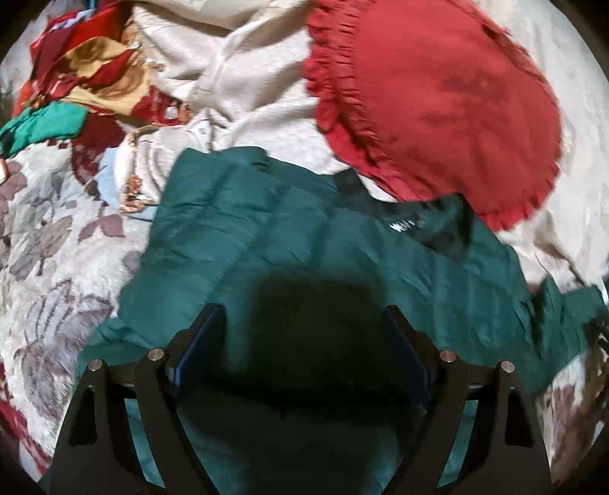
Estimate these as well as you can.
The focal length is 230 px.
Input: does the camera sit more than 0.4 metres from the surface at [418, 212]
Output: no
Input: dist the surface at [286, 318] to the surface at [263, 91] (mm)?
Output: about 288 millimetres
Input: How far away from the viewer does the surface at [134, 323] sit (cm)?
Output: about 11.7 centimetres
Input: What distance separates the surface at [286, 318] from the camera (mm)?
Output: about 123 millimetres
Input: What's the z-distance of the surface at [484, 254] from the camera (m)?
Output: about 0.231 metres
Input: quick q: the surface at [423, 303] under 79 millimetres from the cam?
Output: no
